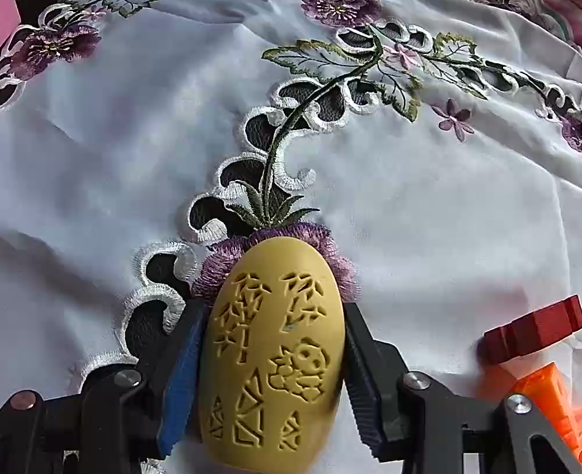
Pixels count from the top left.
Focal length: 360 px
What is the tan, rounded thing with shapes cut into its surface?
It is an egg-shaped object with carved patterns.
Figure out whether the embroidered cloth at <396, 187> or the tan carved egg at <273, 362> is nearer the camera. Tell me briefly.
Going with the tan carved egg.
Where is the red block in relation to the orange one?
The red block is next to the orange one, just above it in the photo.
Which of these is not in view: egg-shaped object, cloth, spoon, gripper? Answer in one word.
Spoon
